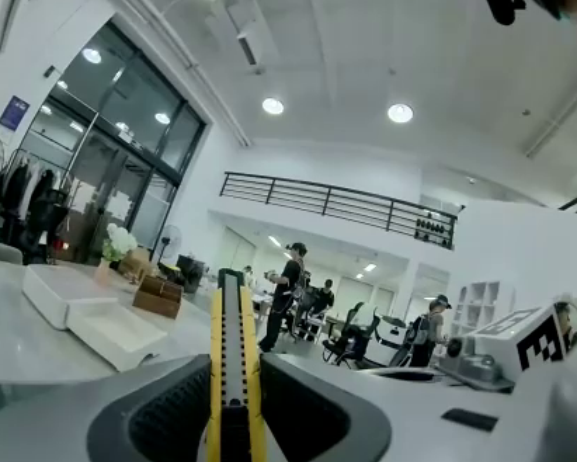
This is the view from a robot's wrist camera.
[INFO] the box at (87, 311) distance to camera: 38 cm
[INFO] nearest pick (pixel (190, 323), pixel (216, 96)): Pixel (190, 323)
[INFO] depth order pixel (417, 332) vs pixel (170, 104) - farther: Pixel (170, 104)
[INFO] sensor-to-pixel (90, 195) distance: 281 cm
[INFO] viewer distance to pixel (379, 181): 546 cm
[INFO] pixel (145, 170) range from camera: 397 cm
